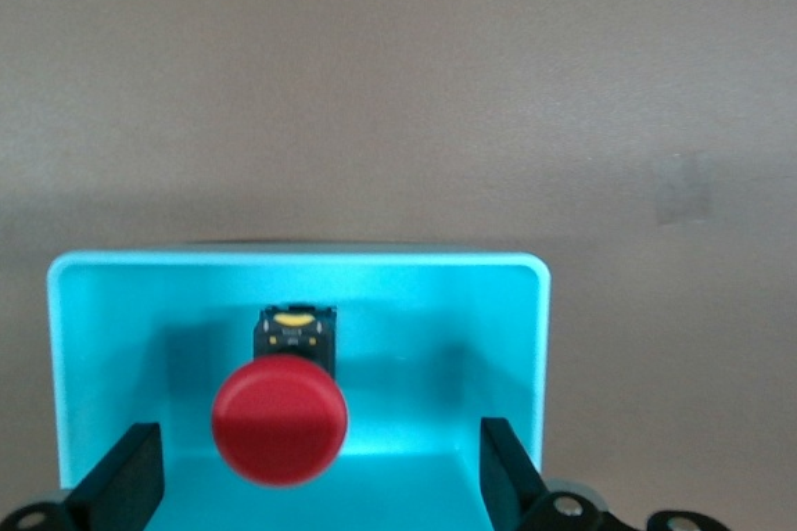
Prompt: Taking the red button at (280,418) as the fixed target, in which direction, right or left, must the cyan bin at (92,334) travel within the frame? Answer in JSON.
Response: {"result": "right"}

Prompt: Down or up in the picture: which way must the cyan bin at (92,334) go to end up at the red button at (280,418)? Answer in JSON.
Response: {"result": "down"}

